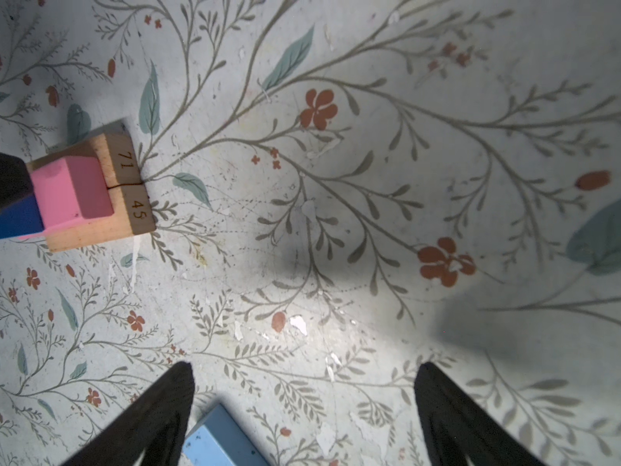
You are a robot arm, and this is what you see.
point (398,446) depth value = 12.4 cm.
3D distance between point (496,230) and point (110,115) = 19.3 cm.
dist point (240,391) to point (227,265) = 6.9 cm.
point (227,265) distance to camera = 13.5 cm.
point (323,405) or point (496,230) in front = Point (496,230).
